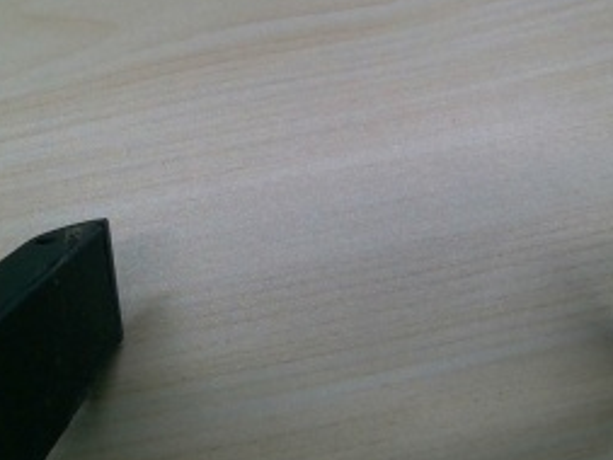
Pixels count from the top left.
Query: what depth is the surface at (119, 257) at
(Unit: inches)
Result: That's 4.6 inches.
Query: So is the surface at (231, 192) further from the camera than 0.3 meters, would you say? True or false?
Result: False
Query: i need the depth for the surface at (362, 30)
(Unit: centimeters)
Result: Depth: 13.4 centimeters.
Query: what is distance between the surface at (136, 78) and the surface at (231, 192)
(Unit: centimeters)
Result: Roughly 4.1 centimeters in a straight line.
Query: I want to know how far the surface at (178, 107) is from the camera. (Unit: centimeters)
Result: The surface at (178, 107) sits about 12.8 centimeters away.
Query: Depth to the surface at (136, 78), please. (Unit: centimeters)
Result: About 13.2 centimeters from the camera.
